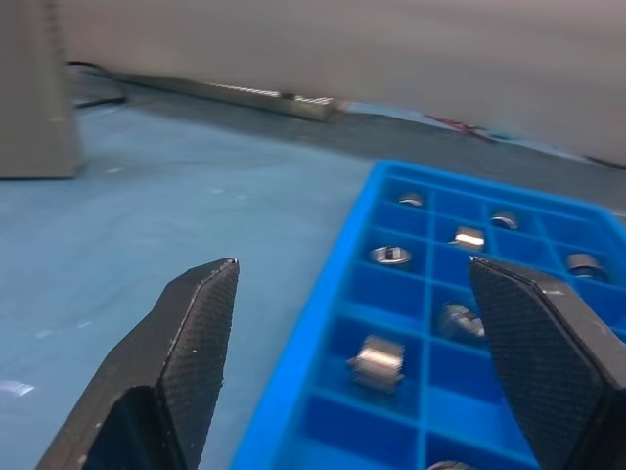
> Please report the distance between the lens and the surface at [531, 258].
0.335 metres
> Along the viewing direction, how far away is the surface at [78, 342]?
0.225 metres
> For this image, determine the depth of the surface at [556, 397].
0.068 metres
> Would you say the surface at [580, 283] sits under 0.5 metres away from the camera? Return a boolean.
true
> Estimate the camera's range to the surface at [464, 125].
0.780 metres
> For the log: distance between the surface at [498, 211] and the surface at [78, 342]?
0.374 metres
